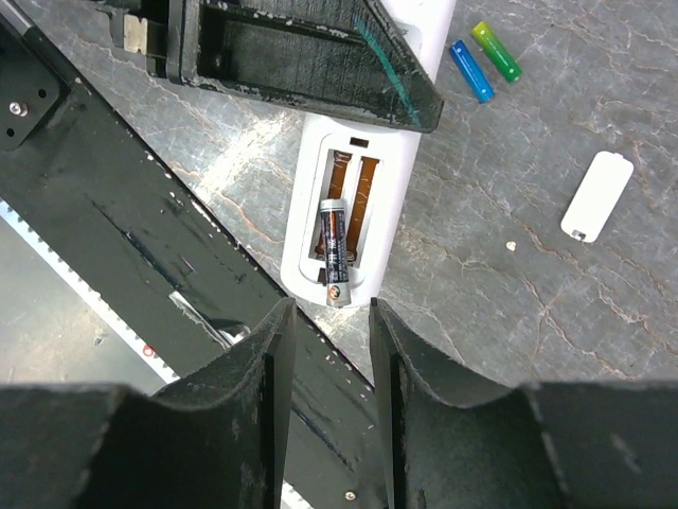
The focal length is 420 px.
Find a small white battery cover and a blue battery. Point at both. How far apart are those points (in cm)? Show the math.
Small white battery cover: at (606, 179), depth: about 28.0 cm
Blue battery: at (462, 57), depth: about 26.8 cm
Difference across the image: about 12.8 cm
Depth difference = 28.0 - 26.8 = 1.2 cm
Distance = sqrt(difference across the image^2 + depth difference^2) = sqrt(12.8^2 + 1.2^2) = 12.9 cm
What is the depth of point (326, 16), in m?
0.128
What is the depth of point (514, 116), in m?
0.281
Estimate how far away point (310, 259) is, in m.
0.170
